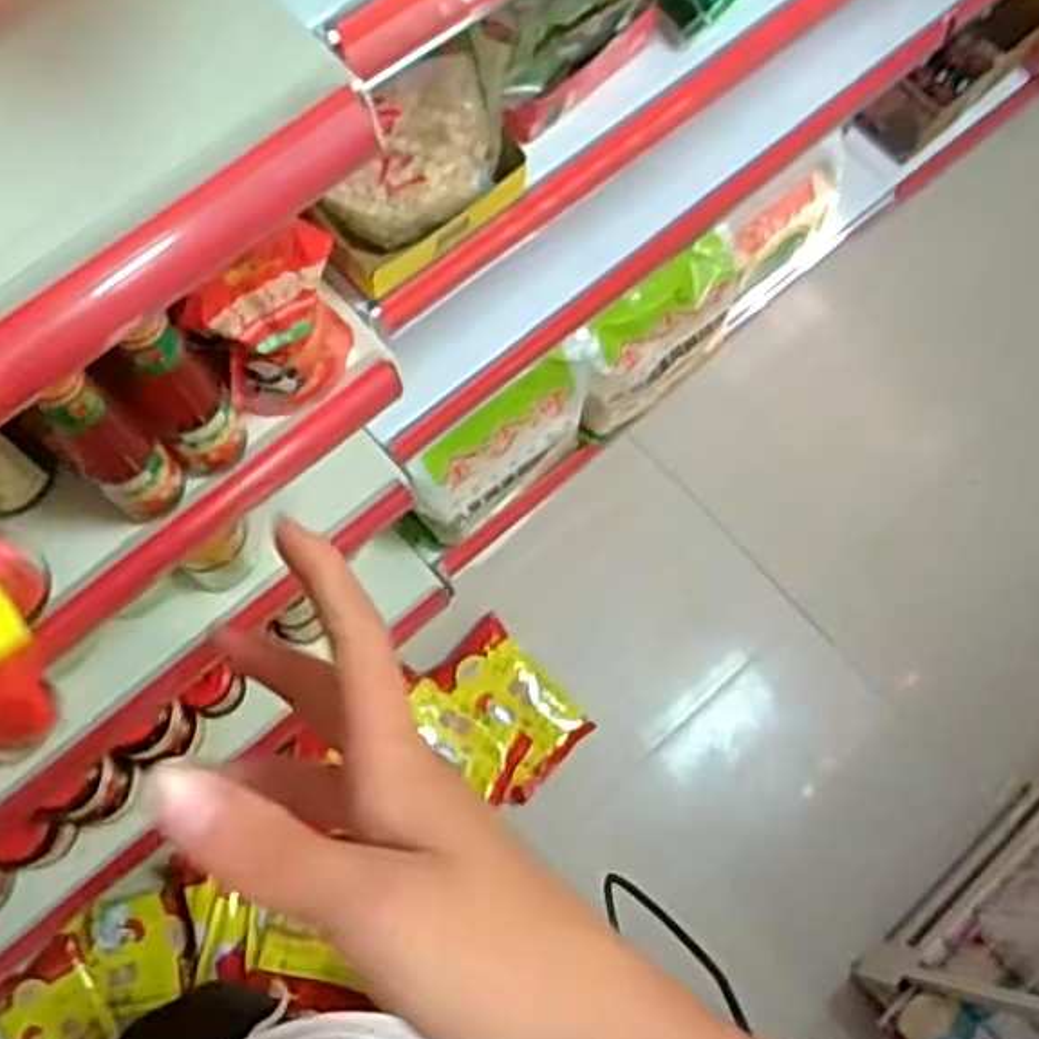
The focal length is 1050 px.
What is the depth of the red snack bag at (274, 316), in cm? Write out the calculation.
Edges: (185, 334), (326, 231)
Actual span ≈ 11.5 cm
Span in pixels = sqrt((326 - 185)^2 + (334 - 231)^2) = 175 px
Distance from the camera = focal length * actual span / span in pixels = 1050 * 11.5 / 175 = 69.0 cm
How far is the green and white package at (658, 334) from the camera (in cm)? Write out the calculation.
Edges: (584, 400), (739, 267)
Actual span ≈ 25.5 cm
Span in pixels = sqrt((739 - 584)^2 + (400 - 267)^2) = 204 px
Distance from the camera = focal length * actual span / span in pixels = 1050 * 25.5 / 204 = 131.2 cm
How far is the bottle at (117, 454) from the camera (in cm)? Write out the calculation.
Edges: (47, 391), (172, 509)
Actual span ≈ 10.5 cm
Span in pixels = sqrt((172 - 47)^2 + (509 - 391)^2) = 172 px
Distance from the camera = focal length * actual span / span in pixels = 1050 * 10.5 / 172 = 64.1 cm
